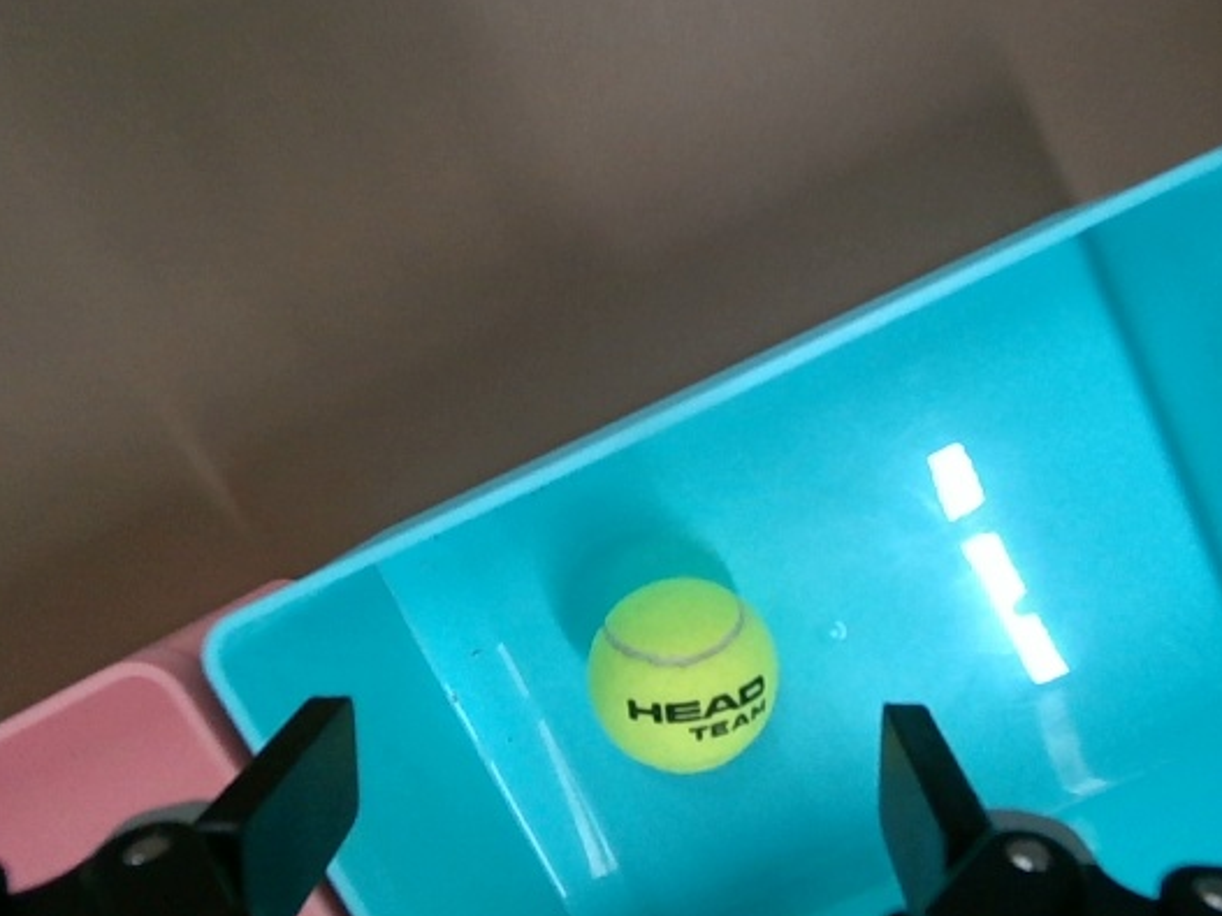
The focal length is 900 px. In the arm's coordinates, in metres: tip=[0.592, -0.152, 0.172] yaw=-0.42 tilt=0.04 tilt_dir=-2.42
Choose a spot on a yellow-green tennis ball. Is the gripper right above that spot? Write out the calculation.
Yellow-green tennis ball: at (682, 666)
Spot straight below the gripper: (658, 487)
Gap right in the picture ≈ 0.009 m
Gap up in the picture ≈ -0.041 m
Picture right, in the arm's axes = (cos(yaw), sin(yaw)) = (cos(-0.42), sin(-0.42)) = (0.913, -0.408)
Picture up, in the arm's axes = (-sin(yaw), cos(yaw)) = (0.408, 0.913)
Move = gap right × picture right + gap up × picture up = 0.009 × (0.913, -0.408) + (-0.041) × (0.408, 0.913) = (-0.009, -0.041) m
Goal = tip + move = (0.592, -0.152) + (-0.009, -0.041) = (0.583, -0.193) m
Length of the move = √((-0.009)² + (-0.041)²) = 0.042 m
Lined up (within 0.02 m)? 0.042 ≥ 0.02, so no
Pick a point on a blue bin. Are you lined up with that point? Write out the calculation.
Blue bin: at (1074, 499)
Spot straight below the gripper: (658, 487)
Gap right in the picture ≈ 0.156 m
Gap up in the picture ≈ -0.007 m
Picture right, in the arm's axes = (cos(yaw), sin(yaw)) = (cos(-0.42), sin(-0.42)) = (0.913, -0.408)
Picture up, in the arm's axes = (-sin(yaw), cos(yaw)) = (0.408, 0.913)
Move = gap right × picture right + gap up × picture up = 0.156 × (0.913, -0.408) + (-0.007) × (0.408, 0.913) = (0.140, -0.070) m
Goal = tip + move = (0.592, -0.152) + (0.140, -0.070) = (0.732, -0.222) m
Length of the move = √(0.140² + (-0.070)²) = 0.157 m
Lined up (within 0.02 m)? 0.157 ≥ 0.02, so no
